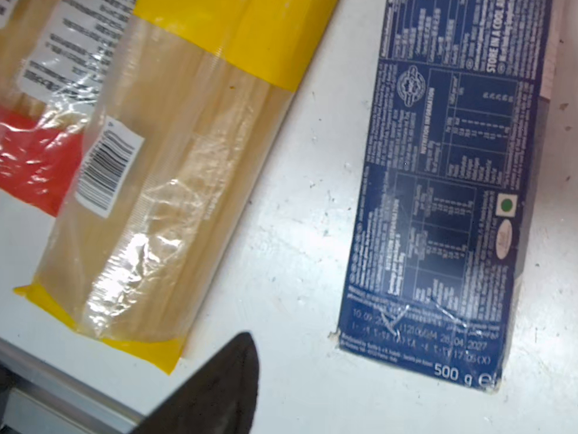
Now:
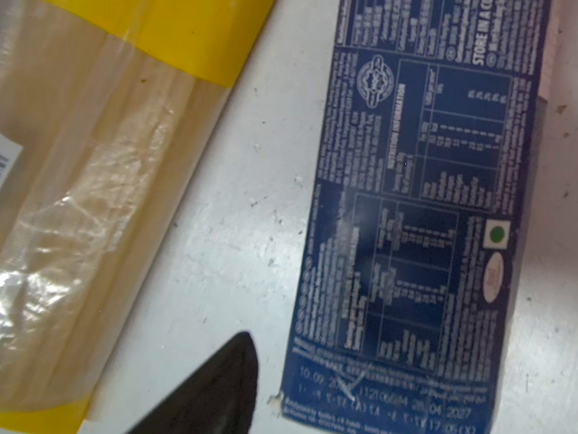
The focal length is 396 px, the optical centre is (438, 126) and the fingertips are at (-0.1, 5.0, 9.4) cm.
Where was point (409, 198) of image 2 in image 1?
[438, 176]
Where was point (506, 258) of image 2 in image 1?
[514, 224]
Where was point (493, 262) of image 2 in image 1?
[504, 227]
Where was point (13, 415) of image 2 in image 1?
[135, 344]
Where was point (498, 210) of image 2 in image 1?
[508, 186]
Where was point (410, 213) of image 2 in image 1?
[439, 188]
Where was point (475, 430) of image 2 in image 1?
[490, 360]
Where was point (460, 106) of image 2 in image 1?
[477, 105]
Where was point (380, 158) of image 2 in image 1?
[415, 146]
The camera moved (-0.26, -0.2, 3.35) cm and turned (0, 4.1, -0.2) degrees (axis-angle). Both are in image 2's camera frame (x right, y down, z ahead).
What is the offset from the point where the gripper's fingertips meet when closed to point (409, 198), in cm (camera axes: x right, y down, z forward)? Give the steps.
In image 1: (438, 176)
Lens distortion: small
Corrected for the turn = (438, 176) rotated by (0, -4.1, 0.2) degrees = (409, 176)
Disparity in y = 176 - 198 = -22 px
Pixels from centre = 176 - 126 = 50 px
Depth = (focal length * move down - pixels from centre * move ahead) / disparity = (396 * (-0.2) - 50 * 3.35) / (-22) = (-79.2 - 167.5) / (-22) = -246.7 / (-22) = 11.2 cm
Right of the camera = (x - centre x) * depth / focal length = (409 - 438) * 11.2 / 396 = -0.8 cm
Down from the camera = (y - centre y) * depth / focal length = (198 - 126) * 11.2 / 396 = 2.0 cm
From the fingertips = (right, down, depth) - fingertips = (-0.8, 2.0, 11.2) - (-0.1, 5.0, 9.4) = (-0.7, -3.0, 1.8) cm
Is that point where the fingertips would close? no
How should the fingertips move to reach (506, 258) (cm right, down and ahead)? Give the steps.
In image 1: (514, 224)
Lens distortion: small
Corrected for the turn = (514, 224) rotated by (0, -4.1, 0.2) degrees = (485, 223)
Disparity in y = 223 - 258 = -35 px
Pixels from centre = 223 - 126 = 97 px
Depth = (focal length * move down - pixels from centre * move ahead) / disparity = (396 * (-0.2) - 97 * 3.35) / (-35) = (-79.2 - 324.95) / (-35) = -404.15 / (-35) = 11.5 cm
Right of the camera ≈ 2.0 cm
Down from the camera ≈ 3.6 cm
From the fingertips = (right, down, depth) - fingertips = (2.0, 3.6, 11.5) - (-0.1, 5.0, 9.4) = (2.1, -1.4, 2.1) cm
Is that point where the fingertips would close? no
